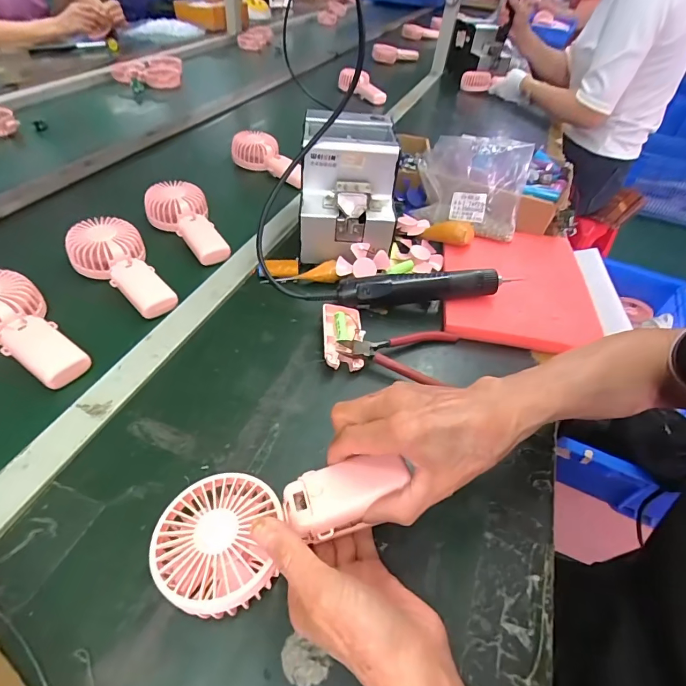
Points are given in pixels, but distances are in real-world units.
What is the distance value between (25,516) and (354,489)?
0.830 ft

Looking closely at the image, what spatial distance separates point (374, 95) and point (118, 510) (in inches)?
42.91

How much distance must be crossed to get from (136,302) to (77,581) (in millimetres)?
292

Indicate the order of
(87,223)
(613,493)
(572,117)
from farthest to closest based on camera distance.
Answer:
(572,117) → (613,493) → (87,223)

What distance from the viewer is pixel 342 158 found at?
512mm

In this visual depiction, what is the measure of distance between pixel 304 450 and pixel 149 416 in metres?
0.149

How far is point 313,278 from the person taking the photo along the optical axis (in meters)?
0.533

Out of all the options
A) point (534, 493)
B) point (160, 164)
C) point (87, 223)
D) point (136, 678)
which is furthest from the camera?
point (160, 164)

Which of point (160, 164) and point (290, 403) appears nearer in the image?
point (290, 403)

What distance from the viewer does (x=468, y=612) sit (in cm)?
29.7

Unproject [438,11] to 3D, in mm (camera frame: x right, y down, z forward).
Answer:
(411, -1425, 1746)

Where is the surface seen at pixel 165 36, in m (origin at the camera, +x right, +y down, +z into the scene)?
(-0.574, -0.991, 1.312)

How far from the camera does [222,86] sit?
1331 mm

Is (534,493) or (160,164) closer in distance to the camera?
(534,493)

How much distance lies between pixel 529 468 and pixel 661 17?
3.248ft

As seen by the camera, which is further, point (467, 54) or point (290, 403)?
point (467, 54)

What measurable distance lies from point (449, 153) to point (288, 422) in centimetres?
48.3

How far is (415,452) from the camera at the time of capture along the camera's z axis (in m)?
0.267

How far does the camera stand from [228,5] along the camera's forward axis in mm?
1319

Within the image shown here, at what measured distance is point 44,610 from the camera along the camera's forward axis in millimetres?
275

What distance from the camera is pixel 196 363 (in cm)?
42.7

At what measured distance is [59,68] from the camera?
3.675 feet

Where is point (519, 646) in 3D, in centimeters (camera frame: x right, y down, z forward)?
(12.3, 21.2, 28.4)
